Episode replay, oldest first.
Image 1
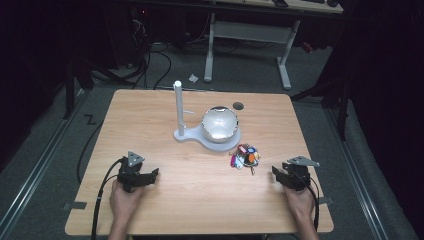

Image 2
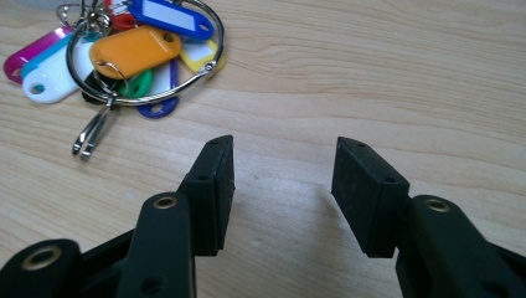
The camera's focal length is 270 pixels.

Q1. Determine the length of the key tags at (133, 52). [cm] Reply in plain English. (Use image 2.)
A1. Best guess, 4.7 centimetres.

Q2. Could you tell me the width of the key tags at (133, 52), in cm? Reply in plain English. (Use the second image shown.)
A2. About 2.3 centimetres across.

